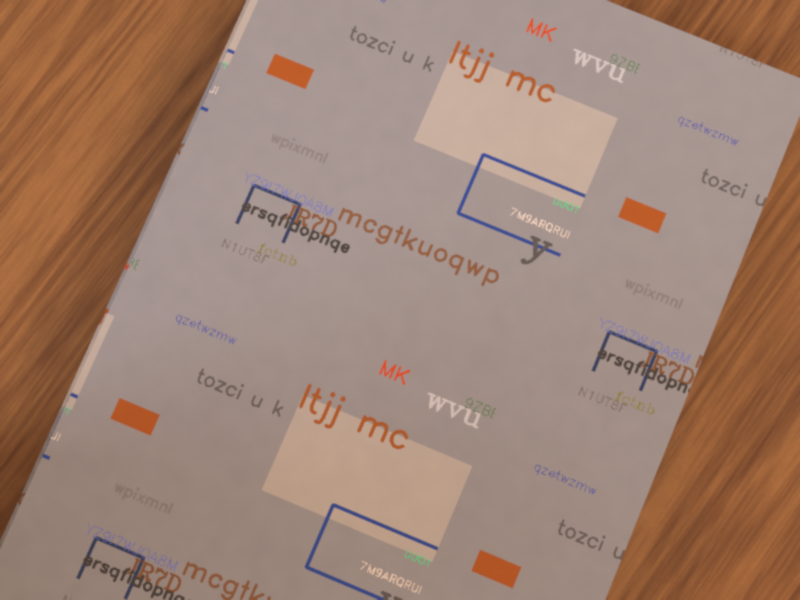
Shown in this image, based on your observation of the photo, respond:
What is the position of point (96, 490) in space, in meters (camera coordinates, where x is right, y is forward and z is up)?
(-0.071, 0.570, -0.045)

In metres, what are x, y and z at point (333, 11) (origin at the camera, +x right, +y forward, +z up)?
(-0.016, 0.595, 0.071)

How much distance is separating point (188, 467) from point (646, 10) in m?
0.166

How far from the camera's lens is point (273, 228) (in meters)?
0.584

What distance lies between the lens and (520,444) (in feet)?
1.882

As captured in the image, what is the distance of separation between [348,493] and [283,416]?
24 mm

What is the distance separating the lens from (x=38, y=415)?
0.595m

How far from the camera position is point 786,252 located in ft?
1.985

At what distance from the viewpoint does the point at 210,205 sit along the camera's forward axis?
58.5 cm

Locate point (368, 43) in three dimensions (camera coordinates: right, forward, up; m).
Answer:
(-0.008, 0.593, 0.063)

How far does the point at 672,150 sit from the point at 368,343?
0.288ft

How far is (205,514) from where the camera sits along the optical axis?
22.42 inches

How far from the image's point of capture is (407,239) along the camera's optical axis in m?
0.584

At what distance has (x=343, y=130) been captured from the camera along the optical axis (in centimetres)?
58.9

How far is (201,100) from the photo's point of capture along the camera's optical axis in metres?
0.591

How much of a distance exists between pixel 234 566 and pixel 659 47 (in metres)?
0.163

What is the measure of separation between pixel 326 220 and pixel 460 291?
37mm

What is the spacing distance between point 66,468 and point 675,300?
150 millimetres
